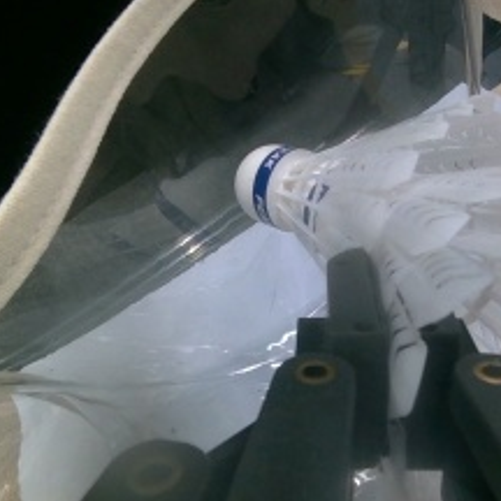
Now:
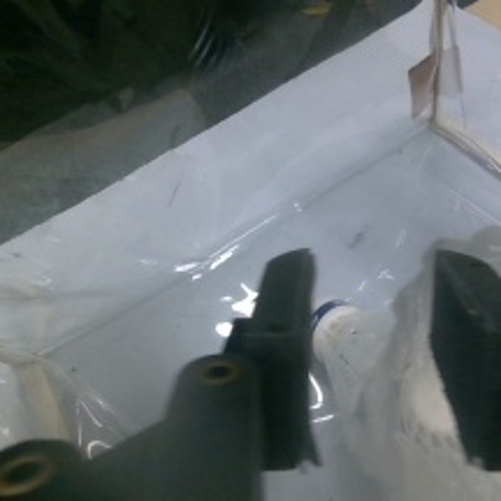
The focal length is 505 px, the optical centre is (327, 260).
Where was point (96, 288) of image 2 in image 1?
[185, 360]
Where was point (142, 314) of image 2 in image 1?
[226, 383]
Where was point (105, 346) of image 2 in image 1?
[195, 413]
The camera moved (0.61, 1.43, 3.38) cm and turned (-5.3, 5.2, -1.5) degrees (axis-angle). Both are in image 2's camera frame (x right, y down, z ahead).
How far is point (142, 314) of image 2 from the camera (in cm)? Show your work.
In image 1: (226, 383)
Lens distortion: small
Without the rotation = (226, 383) rotated by (5.3, -5.2, 1.5) degrees = (177, 333)
Parallax in x = 177 - 142 = 35 px
Pixels from centre = 177 - 327 = -150 px
Depth = (focal length * move right - pixels from centre * move ahead) / parallax = (505 * 0.61 - (-150) * 3.38) / 35 = (308.05 - (-507)) / 35 = 815.05 / 35 = 23.3 cm
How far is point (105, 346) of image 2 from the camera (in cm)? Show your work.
In image 1: (195, 413)
Lens distortion: small
Without the rotation = (195, 413) rotated by (5.3, -5.2, 1.5) degrees = (145, 363)
Parallax in x = 145 - 105 = 40 px
Pixels from centre = 145 - 327 = -182 px
Depth = (focal length * move right - pixels from centre * move ahead) / parallax = (505 * 0.61 - (-182) * 3.38) / 40 = (308.05 - (-615.16)) / 40 = 923.21 / 40 = 23.1 cm
